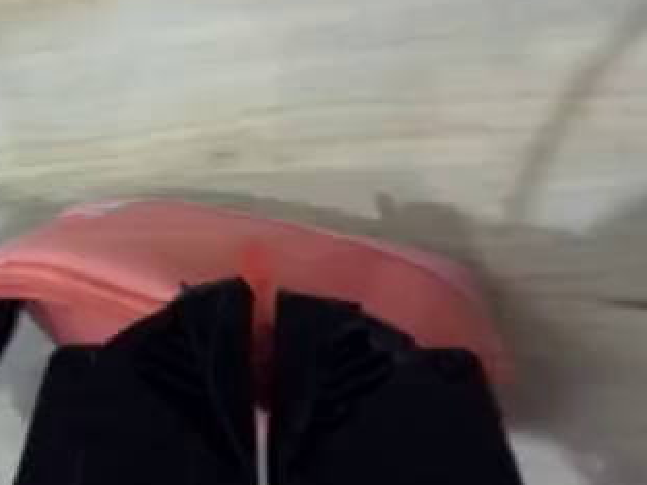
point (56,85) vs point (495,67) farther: point (56,85)
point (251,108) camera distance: 31.5 cm
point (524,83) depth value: 26.3 cm
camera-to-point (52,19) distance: 36.2 cm
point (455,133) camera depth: 27.6 cm
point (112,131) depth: 35.3 cm
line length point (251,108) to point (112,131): 8.0 cm
